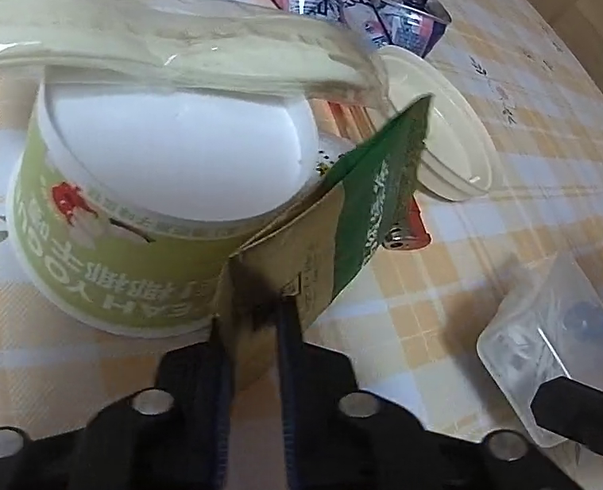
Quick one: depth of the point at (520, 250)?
0.25 m.
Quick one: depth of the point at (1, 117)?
0.14 m.
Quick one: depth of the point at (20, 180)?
0.11 m.
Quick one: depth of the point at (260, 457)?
0.13 m.
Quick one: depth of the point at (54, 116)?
0.10 m.
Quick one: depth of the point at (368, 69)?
0.14 m.
